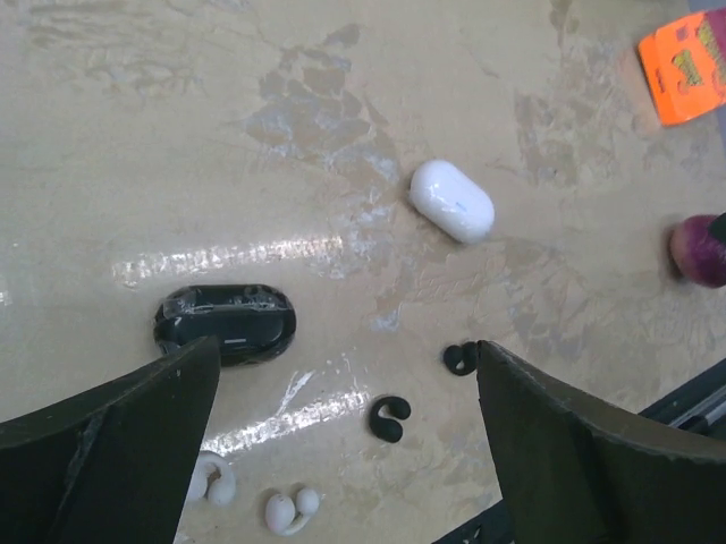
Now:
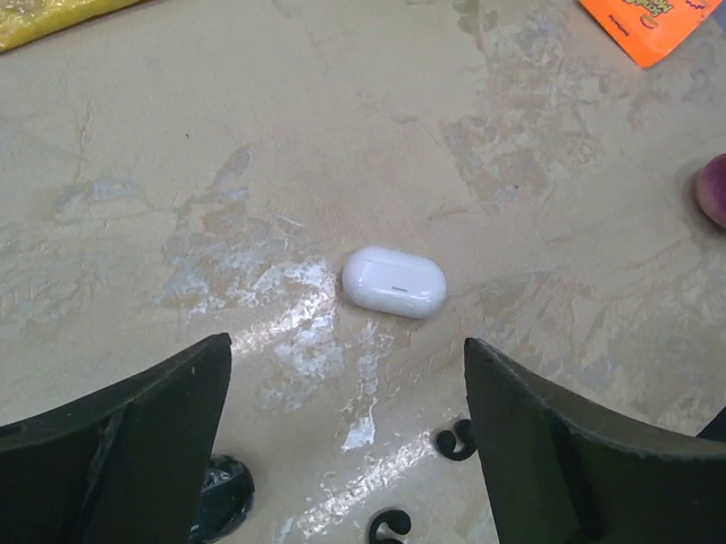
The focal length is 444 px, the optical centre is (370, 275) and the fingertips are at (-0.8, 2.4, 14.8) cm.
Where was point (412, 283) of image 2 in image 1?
[472, 206]
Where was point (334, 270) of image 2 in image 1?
[403, 171]
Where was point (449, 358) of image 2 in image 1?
[471, 288]
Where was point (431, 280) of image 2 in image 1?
[486, 210]
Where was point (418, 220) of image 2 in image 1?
[477, 161]
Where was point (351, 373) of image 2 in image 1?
[392, 266]
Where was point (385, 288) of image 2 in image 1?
[450, 200]
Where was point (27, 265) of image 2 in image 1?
[127, 30]
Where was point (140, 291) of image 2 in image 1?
[230, 109]
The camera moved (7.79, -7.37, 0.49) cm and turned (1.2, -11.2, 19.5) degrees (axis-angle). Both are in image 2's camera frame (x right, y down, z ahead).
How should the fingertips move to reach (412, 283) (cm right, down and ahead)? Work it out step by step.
Same point in image 1: (472, 206)
Lens distortion: small
Corrected for the turn = (472, 206) rotated by (-1.2, 11.2, -19.5) degrees = (537, 164)
Disparity in x = 537 − 412 = 125 px
Pixels from centre = 537 − 370 = 167 px
Depth = (focal length × move right − pixels from centre × move ahead) / disparity = (444 × 7.79 − 167 × 0.49) / 125 = (3458.76 − 81.83) / 125 = 3376.93 / 125 = 27.0 cm
Right of the camera = (x − centre x) × depth / focal length = (412 − 370) × 27.0 / 444 = 2.6 cm
Down from the camera = (y − centre y) × depth / focal length = (283 − 275) × 27.0 / 444 = 0.5 cm
Offset = (right, down, depth) − fingertips = (2.6, 0.5, 27.0) − (-0.8, 2.4, 14.8) = (3.4, -1.9, 12.2) cm
Between the fingers? no
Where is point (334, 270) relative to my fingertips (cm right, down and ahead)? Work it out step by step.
Same point in image 1: (403, 171)
Lens distortion: small
Corrected for the turn = (403, 171) rotated by (-1.2, 11.2, -19.5) degrees = (454, 158)
Disparity in x = 454 − 334 = 120 px
Pixels from centre = 454 − 370 = 84 px
Depth = (focal length × move right − pixels from centre × move ahead) / disparity = (444 × 7.79 − 84 × 0.49) / 120 = (3458.76 − 41.16) / 120 = 3417.6 / 120 = 28.5 cm
Right of the camera = (x − centre x) × depth / focal length = (334 − 370) × 28.5 / 444 = -2.3 cm
Down from the camera = (y − centre y) × depth / focal length = (270 − 275) × 28.5 / 444 = -0.3 cm
Offset = (right, down, depth) − fingertips = (-2.3, -0.3, 28.5) − (-0.8, 2.4, 14.8) = (-1.5, -2.7, 13.7) cm
Between the fingers? no
